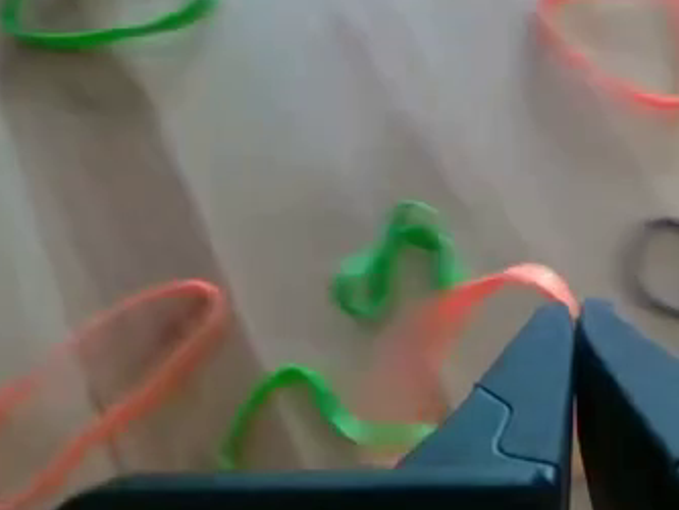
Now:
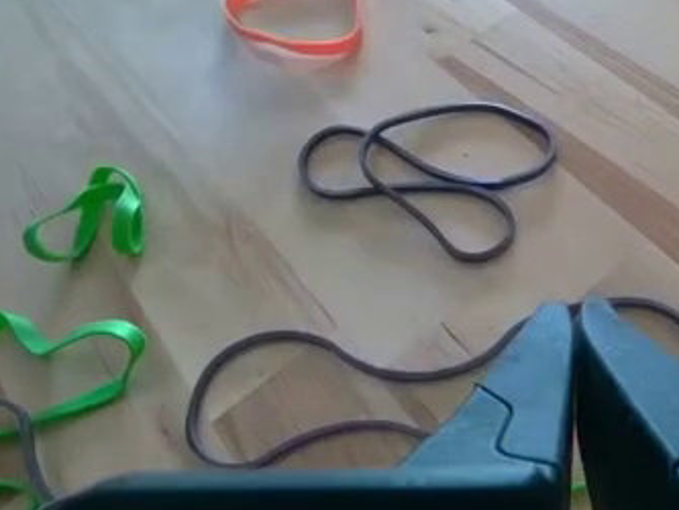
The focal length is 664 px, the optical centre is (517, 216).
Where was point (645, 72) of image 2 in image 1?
out of view
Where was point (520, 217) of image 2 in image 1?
out of view
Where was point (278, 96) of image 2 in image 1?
[599, 151]
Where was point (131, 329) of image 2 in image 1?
hidden
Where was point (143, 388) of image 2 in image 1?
hidden
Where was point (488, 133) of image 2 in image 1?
out of view
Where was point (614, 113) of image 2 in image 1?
out of view
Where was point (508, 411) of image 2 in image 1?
on the gripper
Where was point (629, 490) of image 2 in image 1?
on the gripper
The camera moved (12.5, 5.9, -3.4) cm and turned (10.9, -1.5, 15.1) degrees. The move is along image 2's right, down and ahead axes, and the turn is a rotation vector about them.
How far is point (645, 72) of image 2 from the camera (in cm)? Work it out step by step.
Same point in image 1: out of view, so can't triangulate
Depth ≈ 24.9 cm
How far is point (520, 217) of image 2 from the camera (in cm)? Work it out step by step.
Same point in image 1: out of view, so can't triangulate
Depth ≈ 21.7 cm
